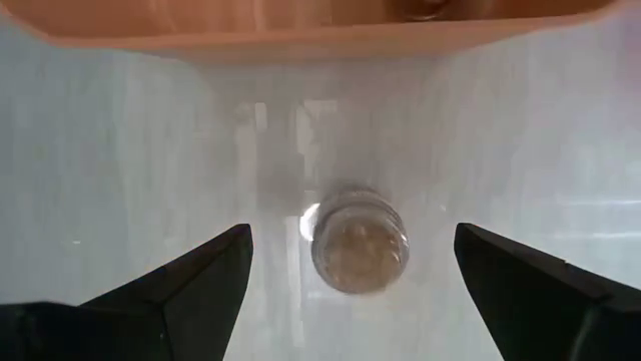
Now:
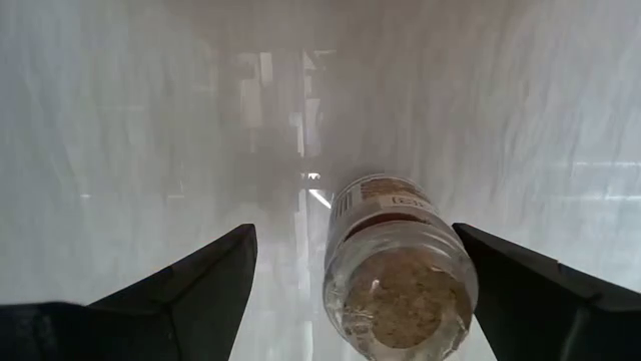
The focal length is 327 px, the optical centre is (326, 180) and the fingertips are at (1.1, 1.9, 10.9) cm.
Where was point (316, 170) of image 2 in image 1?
[311, 189]
